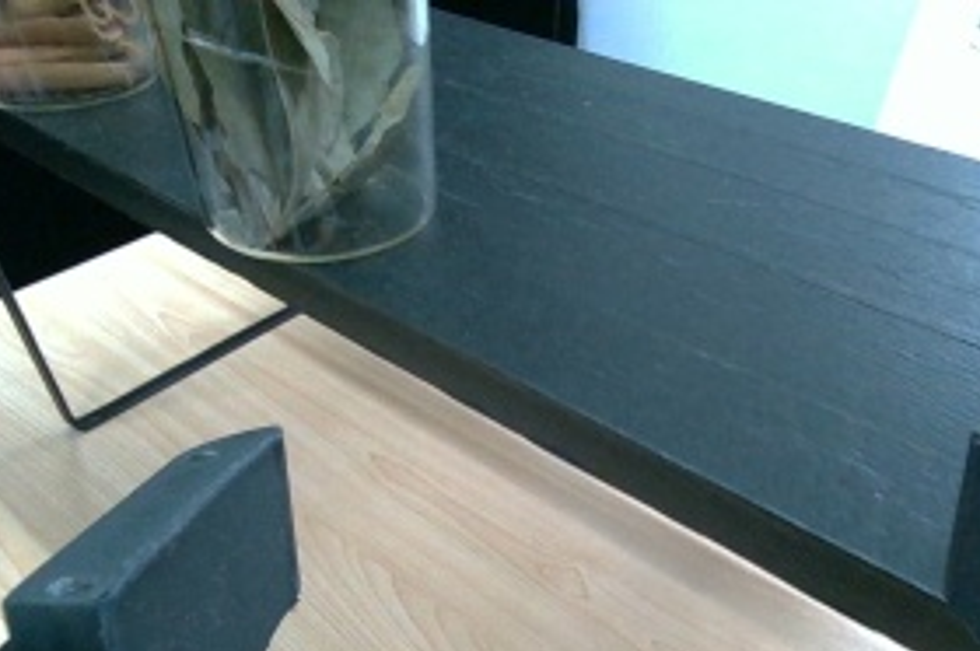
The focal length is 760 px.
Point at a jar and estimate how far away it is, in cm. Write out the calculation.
Position in the image: (299, 75)
Edges: (187, 131), (432, 131)
Span in pixels = 432 - 187 = 245 px
True span ~ 5.9 cm
Depth = focal length * true span / span in pixels = 760 * 5.9 / 245 = 18.3 cm
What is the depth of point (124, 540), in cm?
6.8
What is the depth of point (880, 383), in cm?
16.8
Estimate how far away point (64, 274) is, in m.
0.566
